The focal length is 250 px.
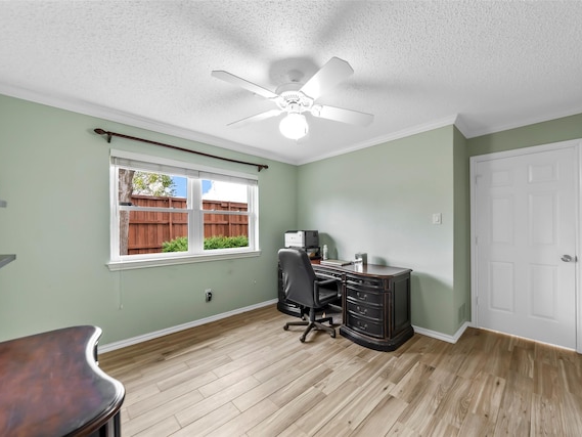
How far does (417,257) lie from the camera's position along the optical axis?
2.87 metres

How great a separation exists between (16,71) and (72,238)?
1.37 m

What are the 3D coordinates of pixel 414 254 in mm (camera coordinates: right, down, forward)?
(1467, 423, 2902)

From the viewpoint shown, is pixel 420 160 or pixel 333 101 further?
pixel 420 160

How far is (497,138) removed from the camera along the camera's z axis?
2.78 meters

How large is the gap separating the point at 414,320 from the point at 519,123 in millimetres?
2477

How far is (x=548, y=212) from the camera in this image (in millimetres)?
2469

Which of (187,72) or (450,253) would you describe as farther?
(450,253)

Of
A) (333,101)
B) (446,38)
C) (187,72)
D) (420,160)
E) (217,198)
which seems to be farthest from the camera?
(217,198)

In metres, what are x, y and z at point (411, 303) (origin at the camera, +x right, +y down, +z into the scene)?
(1.43, 1.00, 2.89)

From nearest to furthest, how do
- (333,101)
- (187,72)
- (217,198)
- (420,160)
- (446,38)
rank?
(446,38) → (187,72) → (333,101) → (420,160) → (217,198)

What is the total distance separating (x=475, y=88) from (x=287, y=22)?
1667 mm

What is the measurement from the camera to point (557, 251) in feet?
7.94

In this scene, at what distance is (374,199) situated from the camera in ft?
10.8

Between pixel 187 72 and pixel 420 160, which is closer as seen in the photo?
pixel 187 72

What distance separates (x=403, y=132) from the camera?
9.73 ft

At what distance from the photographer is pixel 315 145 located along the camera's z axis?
3.60 metres

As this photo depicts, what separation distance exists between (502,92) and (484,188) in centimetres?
118

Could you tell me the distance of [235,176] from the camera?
143 inches

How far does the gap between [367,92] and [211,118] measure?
64.1 inches

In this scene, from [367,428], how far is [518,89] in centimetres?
282

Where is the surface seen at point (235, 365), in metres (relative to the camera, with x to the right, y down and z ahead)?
(-0.49, 1.33, 2.31)

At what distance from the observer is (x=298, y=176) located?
4.48 m
